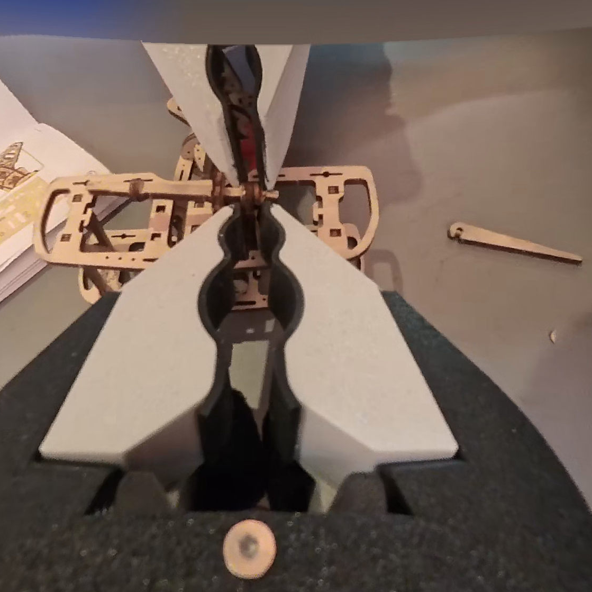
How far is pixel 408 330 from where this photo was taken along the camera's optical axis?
0.295 ft

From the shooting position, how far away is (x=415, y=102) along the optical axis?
23.7 cm

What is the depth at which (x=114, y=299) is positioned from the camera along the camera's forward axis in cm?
9.1

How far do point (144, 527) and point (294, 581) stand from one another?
0.019 metres

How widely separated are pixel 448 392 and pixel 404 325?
0.056 feet

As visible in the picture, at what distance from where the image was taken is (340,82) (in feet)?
0.809

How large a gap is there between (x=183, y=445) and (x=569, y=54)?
302mm

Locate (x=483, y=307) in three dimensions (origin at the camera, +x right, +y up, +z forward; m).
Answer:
(0.076, -0.003, 0.185)

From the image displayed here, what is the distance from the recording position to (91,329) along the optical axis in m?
0.084

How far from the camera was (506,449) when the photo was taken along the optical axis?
7.1 cm

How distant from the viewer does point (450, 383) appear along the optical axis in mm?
80

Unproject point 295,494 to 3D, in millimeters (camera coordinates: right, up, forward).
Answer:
(-1, -67, 156)

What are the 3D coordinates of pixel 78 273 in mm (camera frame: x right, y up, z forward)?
(-104, 12, 194)

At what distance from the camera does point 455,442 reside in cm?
7.1

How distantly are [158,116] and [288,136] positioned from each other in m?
0.134

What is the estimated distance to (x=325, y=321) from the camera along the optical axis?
0.090 metres
